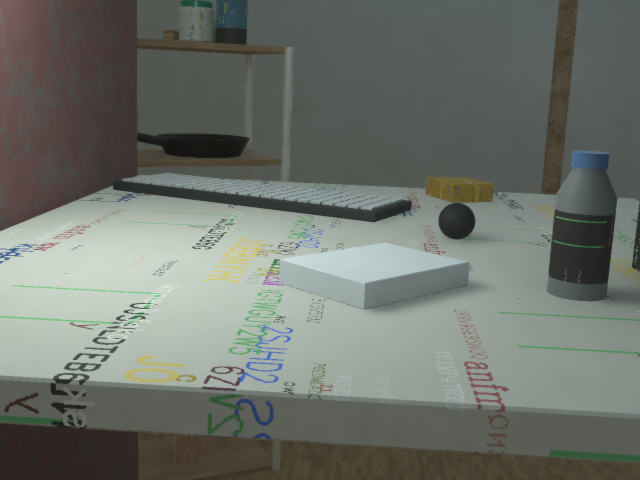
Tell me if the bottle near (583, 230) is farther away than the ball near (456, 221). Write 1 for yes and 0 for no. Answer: 0
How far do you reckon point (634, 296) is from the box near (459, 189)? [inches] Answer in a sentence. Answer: The distance from point (634, 296) to the box near (459, 189) is 21.6 inches.
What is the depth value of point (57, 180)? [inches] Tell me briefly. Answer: Looking through the camera, point (57, 180) is about 41.9 inches away.
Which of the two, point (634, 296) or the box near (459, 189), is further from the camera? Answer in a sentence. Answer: Between point (634, 296) and the box near (459, 189), the greater distance from the camera belongs to the box near (459, 189).
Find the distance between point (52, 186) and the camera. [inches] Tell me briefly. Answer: The camera is separated from point (52, 186) by 41.3 inches.
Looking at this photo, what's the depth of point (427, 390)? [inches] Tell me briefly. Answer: The depth of point (427, 390) is 18.8 inches.
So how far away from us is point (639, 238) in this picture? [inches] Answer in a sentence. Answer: From the viewpoint of this photo, point (639, 238) is 32.2 inches away.
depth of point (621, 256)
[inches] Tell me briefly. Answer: The photo places point (621, 256) at a depth of 35.1 inches.
